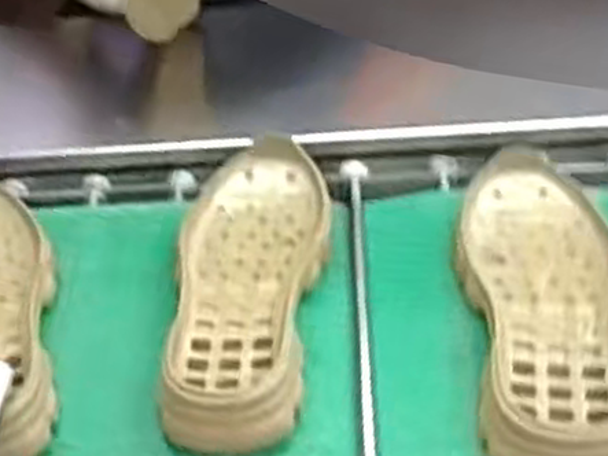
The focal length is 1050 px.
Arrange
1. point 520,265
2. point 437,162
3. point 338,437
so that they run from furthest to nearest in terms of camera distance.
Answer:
point 437,162 → point 520,265 → point 338,437

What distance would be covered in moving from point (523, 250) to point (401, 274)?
8.7 cm

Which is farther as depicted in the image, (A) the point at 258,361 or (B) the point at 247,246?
(B) the point at 247,246

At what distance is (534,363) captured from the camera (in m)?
0.641

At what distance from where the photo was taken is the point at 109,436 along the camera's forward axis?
25.28 inches

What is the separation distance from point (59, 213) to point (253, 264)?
175 mm

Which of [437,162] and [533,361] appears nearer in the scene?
[533,361]

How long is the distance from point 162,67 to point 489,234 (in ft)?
1.200

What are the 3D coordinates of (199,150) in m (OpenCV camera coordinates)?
(-0.081, -0.060, 0.807)

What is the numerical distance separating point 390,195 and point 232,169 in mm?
124

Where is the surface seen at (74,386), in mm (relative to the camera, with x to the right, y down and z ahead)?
(-151, 105, 677)

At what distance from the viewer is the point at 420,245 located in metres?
0.780

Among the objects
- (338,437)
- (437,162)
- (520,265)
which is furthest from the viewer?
(437,162)

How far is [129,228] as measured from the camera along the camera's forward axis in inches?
31.14

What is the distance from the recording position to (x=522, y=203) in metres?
0.761

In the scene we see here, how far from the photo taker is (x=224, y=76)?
97.6 centimetres

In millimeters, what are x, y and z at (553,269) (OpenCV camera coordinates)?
(166, 28, 715)

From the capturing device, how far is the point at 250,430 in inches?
24.48

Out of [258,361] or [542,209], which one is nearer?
[258,361]

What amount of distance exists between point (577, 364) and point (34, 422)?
32.7cm

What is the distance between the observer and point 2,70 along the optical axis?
1.007 metres

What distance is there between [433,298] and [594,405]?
0.156 metres

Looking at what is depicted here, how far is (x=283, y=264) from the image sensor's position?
0.741 m
